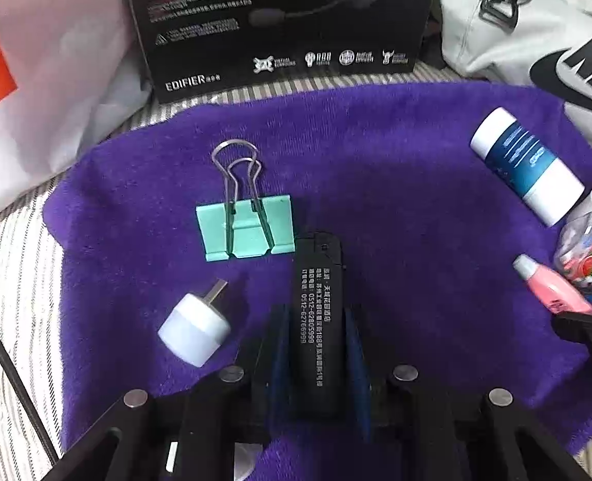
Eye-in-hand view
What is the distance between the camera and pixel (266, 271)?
0.140 m
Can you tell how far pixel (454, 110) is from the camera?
0.172 m
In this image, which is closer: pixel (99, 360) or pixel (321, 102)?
pixel (99, 360)
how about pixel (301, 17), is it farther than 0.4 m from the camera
no
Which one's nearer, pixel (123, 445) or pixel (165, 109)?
pixel (123, 445)
